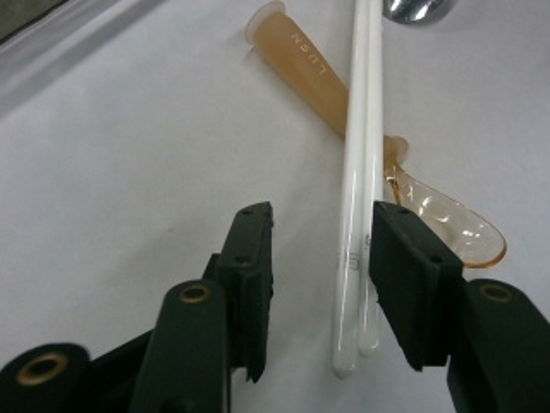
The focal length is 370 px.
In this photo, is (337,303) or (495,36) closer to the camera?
(337,303)

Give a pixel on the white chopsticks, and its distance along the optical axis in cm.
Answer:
(361, 172), 12.3 cm

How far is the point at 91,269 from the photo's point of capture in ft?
0.422

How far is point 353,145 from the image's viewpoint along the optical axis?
0.127 m

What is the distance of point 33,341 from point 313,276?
93 millimetres

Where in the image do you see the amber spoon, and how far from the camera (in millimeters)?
(444, 224), 139 millimeters

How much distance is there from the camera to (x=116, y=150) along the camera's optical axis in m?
0.142

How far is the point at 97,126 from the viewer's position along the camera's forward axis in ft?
0.474

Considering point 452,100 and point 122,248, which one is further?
point 452,100

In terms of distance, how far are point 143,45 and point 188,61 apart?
20 mm

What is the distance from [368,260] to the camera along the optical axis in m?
0.097

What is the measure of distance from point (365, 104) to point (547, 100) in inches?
3.98

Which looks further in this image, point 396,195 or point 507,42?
point 507,42

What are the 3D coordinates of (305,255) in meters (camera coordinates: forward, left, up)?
(0.136, -0.011, -0.018)

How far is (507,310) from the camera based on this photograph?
0.062 meters

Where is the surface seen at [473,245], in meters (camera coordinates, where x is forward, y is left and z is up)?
(0.135, -0.074, -0.014)

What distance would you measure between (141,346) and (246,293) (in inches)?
0.80

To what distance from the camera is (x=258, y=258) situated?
0.076 meters

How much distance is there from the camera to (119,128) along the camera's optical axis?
14.5 cm
